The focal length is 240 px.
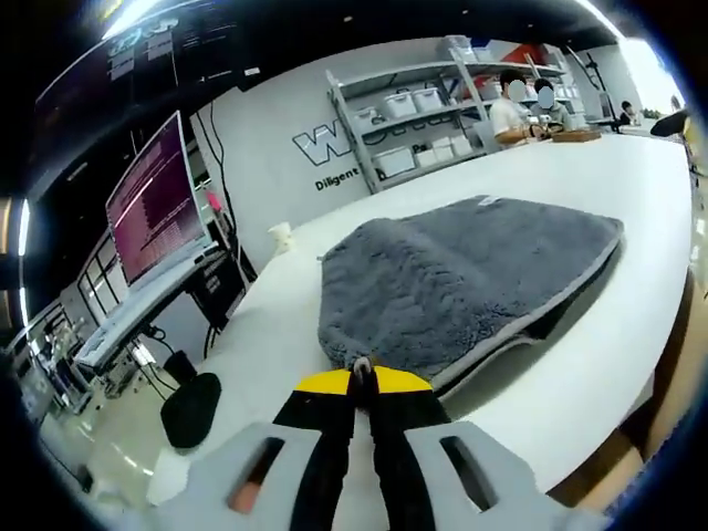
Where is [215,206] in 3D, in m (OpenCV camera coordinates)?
(-1.561, -0.638, 2.161)

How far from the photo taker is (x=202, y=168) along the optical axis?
248.5 centimetres

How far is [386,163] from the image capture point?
2.318 m

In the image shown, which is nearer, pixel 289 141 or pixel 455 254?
pixel 455 254

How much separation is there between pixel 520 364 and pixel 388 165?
8.215 feet

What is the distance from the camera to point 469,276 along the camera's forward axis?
6.73 inches

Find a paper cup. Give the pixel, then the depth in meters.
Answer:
(280, 233), 0.678 meters

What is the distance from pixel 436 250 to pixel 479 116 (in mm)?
3472

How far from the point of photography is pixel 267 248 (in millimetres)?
2748

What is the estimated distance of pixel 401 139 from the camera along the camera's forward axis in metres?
2.588

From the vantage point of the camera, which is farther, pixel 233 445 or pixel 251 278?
pixel 251 278

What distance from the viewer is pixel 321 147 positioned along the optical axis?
8.249ft

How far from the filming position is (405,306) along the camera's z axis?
182 mm

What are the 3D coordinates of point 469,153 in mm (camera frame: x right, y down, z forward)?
(1253, -1252, 2200)

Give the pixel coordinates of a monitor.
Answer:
(155, 210)

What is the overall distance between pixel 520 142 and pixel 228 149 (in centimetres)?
296.4

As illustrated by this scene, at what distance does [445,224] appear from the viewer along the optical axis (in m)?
0.325

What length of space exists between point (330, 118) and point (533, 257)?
9.460ft

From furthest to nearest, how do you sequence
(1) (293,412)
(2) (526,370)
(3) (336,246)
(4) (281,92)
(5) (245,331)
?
1. (4) (281,92)
2. (3) (336,246)
3. (5) (245,331)
4. (2) (526,370)
5. (1) (293,412)
